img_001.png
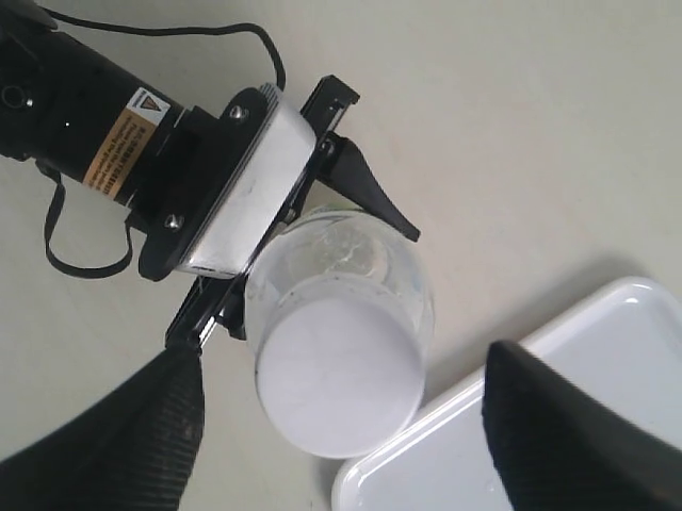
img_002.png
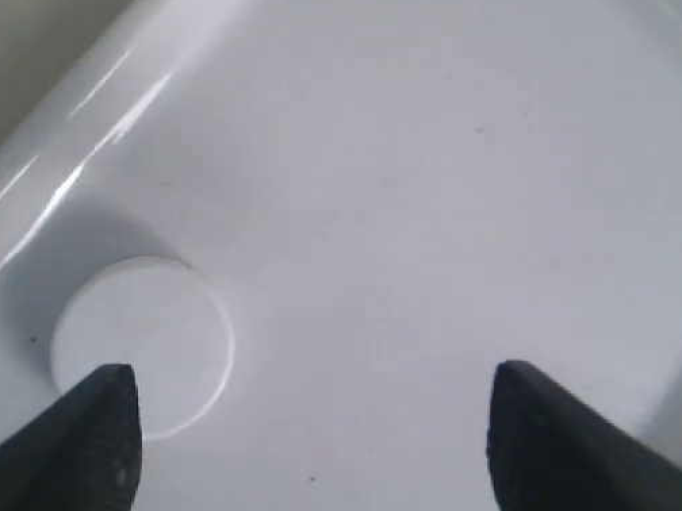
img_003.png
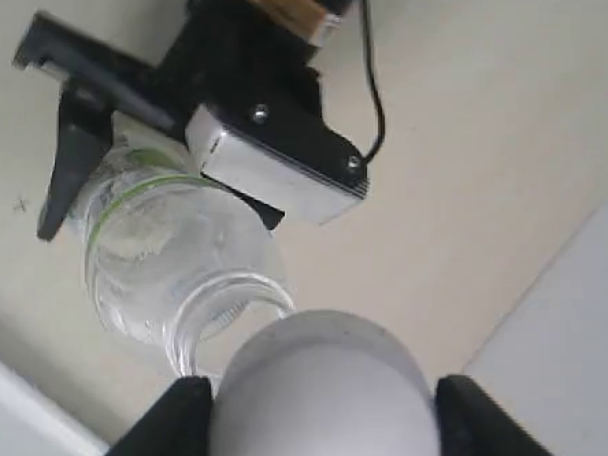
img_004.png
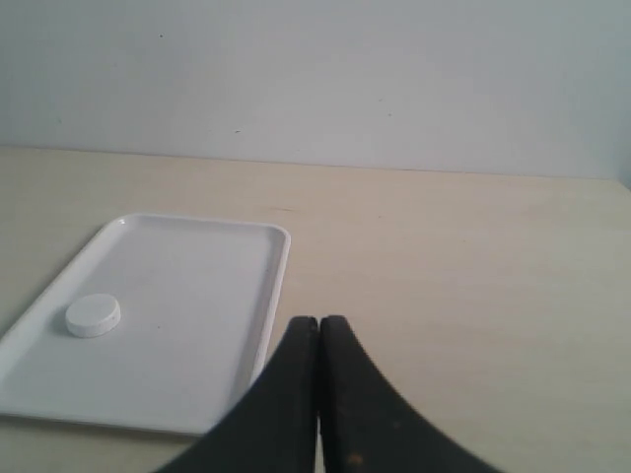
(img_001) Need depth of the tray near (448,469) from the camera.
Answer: 33.4 centimeters
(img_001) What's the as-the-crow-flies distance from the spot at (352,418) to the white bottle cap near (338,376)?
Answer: 1.0 centimeters
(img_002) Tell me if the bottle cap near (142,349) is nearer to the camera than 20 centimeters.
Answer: yes
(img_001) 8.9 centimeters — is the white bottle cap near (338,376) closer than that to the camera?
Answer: no
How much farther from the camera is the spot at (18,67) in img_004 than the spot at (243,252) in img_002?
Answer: 47.6 centimeters
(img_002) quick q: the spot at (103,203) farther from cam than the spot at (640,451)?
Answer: yes
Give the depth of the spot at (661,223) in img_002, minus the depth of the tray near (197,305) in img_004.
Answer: -22.1 centimeters
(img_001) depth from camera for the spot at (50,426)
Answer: 33.0 centimeters
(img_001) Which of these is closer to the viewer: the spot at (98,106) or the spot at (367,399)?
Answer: the spot at (367,399)
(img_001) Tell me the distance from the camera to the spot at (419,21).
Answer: 36.3 centimeters
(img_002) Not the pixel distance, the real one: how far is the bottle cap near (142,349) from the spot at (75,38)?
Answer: 7.3 centimeters
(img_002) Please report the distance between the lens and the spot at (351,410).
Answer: 17.2 centimeters
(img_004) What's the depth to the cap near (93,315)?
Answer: 37.9 centimeters
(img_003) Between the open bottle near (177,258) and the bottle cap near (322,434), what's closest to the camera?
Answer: the bottle cap
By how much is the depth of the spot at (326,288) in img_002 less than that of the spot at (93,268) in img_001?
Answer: 17.0 centimeters
